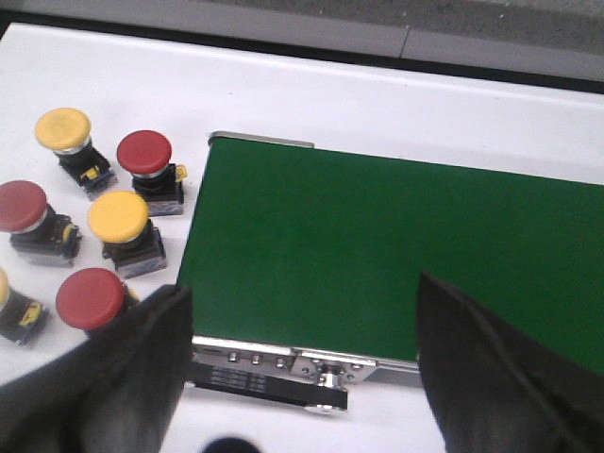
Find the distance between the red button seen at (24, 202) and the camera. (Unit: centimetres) 30 centimetres
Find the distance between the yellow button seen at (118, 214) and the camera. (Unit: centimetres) 30 centimetres
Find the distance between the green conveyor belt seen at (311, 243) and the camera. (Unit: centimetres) 31 centimetres
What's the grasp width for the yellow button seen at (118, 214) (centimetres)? 4 centimetres
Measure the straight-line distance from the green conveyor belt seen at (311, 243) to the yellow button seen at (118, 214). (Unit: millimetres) 128 millimetres
